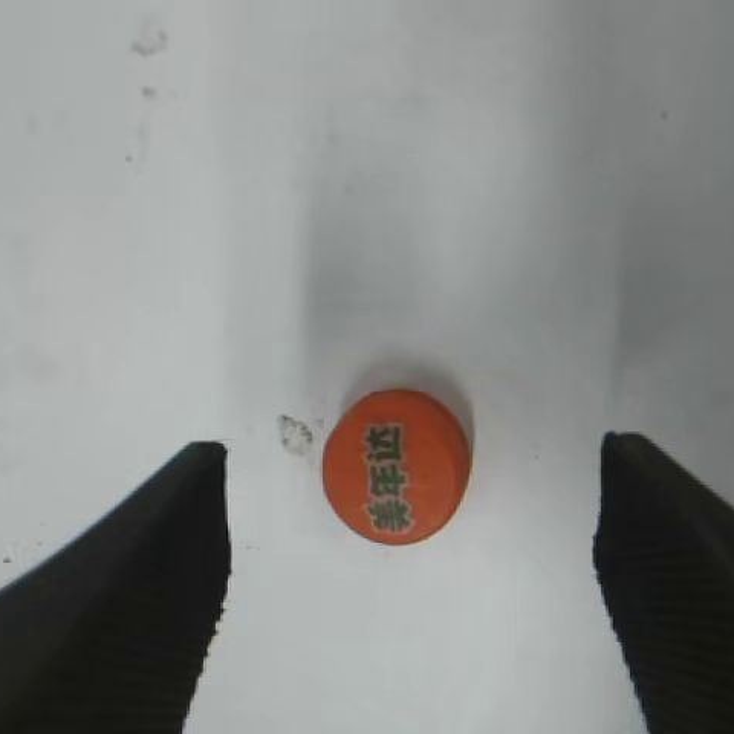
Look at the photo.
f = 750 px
How much approach distance remains between the fingertips and the orange cap at (396,454)? Answer in cm.
about 2.1 cm

how much to nudge the hand left or right for the orange cap at (396,454)
Answer in cm.
left 0.3 cm

